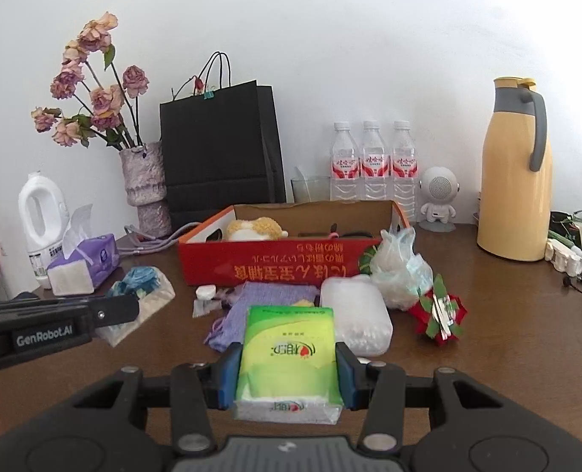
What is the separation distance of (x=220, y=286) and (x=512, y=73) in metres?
0.76

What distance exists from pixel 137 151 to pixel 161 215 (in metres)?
0.17

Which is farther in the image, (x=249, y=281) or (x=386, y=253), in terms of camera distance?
(x=249, y=281)

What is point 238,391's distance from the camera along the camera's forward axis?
11.4 cm

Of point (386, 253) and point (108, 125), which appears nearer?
point (386, 253)

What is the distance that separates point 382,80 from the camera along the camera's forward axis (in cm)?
60.9

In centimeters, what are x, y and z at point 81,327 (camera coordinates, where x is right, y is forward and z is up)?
(-10.0, 12.2, -4.0)

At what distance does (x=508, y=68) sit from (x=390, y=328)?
0.67 meters

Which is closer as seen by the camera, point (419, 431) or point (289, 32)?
point (419, 431)

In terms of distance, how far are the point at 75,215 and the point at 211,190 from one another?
0.959 feet

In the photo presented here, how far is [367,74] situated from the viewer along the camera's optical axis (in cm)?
61.3

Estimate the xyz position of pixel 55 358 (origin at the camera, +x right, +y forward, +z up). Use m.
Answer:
(-0.300, 0.297, -0.144)

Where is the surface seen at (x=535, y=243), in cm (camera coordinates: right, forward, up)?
(41.0, 41.8, 0.3)

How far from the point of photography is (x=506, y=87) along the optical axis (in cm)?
39.4

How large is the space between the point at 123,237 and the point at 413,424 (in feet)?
2.75

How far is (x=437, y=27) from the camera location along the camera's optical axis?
1.753ft

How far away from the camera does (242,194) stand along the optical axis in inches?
25.51

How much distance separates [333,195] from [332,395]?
22.83 inches

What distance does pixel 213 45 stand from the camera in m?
0.66

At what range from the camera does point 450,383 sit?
0.242ft

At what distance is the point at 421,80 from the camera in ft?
1.93

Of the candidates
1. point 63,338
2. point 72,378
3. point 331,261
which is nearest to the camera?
point 63,338

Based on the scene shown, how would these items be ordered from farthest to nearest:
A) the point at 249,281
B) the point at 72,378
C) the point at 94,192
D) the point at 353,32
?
1. the point at 94,192
2. the point at 353,32
3. the point at 249,281
4. the point at 72,378
